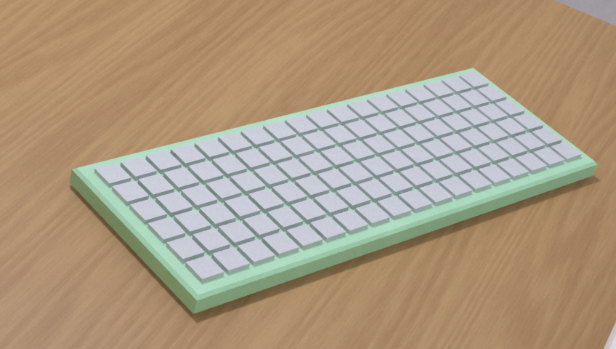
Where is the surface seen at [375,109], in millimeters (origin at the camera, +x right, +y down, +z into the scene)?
(47, -45, 1030)

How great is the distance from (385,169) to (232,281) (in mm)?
170

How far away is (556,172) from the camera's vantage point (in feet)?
3.37

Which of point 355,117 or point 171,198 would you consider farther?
point 355,117

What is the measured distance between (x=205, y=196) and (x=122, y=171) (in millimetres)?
53

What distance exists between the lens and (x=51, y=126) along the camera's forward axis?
950 millimetres

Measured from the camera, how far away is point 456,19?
3.970ft

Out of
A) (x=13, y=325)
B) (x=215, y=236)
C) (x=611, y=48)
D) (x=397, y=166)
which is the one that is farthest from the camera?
(x=611, y=48)

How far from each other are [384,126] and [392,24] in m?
0.18

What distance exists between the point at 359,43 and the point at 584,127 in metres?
0.18

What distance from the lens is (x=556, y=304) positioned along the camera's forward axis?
0.93 meters

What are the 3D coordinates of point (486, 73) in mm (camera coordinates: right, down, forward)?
(138, -78, 1148)

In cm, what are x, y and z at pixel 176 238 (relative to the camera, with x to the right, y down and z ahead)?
(-7.7, 3.7, 86.3)

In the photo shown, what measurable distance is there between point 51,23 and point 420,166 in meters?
0.28

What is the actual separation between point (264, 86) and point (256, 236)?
19.5 cm

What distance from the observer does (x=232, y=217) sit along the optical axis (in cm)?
88.9

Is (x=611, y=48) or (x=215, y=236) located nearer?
(x=215, y=236)

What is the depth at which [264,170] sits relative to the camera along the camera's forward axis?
0.94 meters

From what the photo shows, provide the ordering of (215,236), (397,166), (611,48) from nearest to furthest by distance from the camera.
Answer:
(215,236)
(397,166)
(611,48)

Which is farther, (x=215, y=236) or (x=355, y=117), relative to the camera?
(x=355, y=117)

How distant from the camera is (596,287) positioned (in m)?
0.95

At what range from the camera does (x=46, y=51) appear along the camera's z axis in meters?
1.02

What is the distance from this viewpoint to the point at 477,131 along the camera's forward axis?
1040mm
